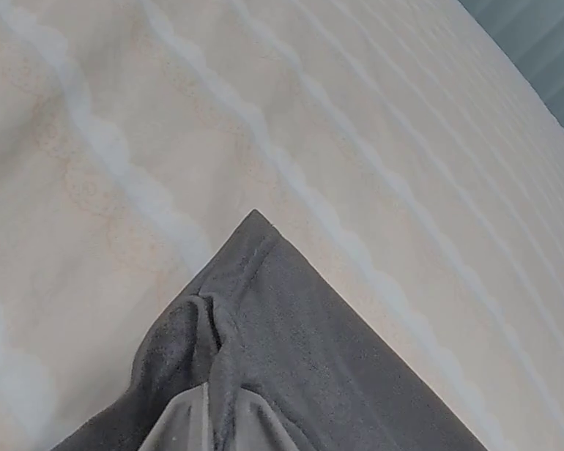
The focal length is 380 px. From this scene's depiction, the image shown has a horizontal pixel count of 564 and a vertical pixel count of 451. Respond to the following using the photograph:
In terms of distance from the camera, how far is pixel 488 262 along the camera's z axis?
29.0 cm

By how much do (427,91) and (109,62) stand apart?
0.33 m

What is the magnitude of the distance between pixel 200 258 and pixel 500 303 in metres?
0.24

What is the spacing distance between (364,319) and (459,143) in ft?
0.84

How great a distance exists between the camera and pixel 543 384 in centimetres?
27.2

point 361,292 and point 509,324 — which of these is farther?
point 509,324

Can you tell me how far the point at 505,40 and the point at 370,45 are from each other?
1.24 m

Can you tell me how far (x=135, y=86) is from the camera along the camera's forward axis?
16.5 cm

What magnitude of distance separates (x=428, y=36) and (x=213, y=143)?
1.539ft

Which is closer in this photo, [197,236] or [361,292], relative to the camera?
[197,236]

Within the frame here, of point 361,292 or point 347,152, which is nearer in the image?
point 361,292

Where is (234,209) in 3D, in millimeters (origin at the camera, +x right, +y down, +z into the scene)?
(-21, -7, 168)

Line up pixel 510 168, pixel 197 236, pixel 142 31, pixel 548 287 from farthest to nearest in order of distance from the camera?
1. pixel 510 168
2. pixel 548 287
3. pixel 142 31
4. pixel 197 236

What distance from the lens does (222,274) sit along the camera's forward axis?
145mm

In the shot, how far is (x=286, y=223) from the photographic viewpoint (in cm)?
18.3

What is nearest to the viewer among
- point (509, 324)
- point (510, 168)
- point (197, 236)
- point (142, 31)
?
point (197, 236)

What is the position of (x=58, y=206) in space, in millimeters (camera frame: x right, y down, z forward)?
(-80, -6, 121)

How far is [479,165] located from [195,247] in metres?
0.33

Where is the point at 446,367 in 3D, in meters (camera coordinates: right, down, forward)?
(0.095, 0.081, 0.207)

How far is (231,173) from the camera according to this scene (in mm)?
176

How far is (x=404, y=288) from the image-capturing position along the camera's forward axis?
8.42 inches

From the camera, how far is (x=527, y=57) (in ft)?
3.98

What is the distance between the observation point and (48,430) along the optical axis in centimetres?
9.0
